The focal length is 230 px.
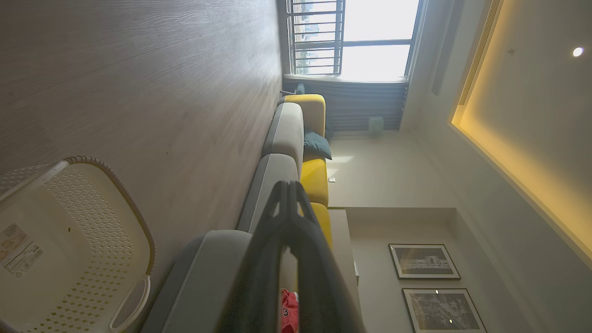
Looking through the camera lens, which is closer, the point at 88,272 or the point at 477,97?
the point at 88,272

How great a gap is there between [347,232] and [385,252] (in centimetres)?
47.9

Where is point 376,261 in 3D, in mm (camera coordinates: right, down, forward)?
(829, 1021, 2233)

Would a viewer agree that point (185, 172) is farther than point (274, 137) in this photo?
No

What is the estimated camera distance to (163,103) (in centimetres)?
72.8

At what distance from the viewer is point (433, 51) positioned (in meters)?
3.284

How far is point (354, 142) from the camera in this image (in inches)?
141.75

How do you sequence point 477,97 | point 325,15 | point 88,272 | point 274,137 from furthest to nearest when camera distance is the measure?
point 325,15
point 477,97
point 274,137
point 88,272

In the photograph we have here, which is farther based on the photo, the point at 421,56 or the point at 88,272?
the point at 421,56

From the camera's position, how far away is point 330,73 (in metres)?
3.707

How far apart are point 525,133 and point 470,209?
3.077ft

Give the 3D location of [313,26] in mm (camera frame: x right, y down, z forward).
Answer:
(302, -2009, 3377)

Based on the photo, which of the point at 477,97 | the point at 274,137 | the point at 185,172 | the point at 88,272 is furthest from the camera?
the point at 477,97

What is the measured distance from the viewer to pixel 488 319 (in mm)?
1778

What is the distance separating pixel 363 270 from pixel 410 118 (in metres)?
2.670

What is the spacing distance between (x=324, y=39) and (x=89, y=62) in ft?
11.645

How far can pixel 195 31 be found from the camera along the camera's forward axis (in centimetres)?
92.3

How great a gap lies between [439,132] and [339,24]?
2164 mm

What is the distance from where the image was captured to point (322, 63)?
3655 mm

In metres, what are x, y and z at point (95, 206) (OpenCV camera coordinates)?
(-0.374, 0.090, 0.415)

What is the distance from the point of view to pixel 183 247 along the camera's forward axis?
84.8cm

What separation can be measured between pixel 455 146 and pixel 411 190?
86.7cm

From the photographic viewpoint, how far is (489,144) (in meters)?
2.518
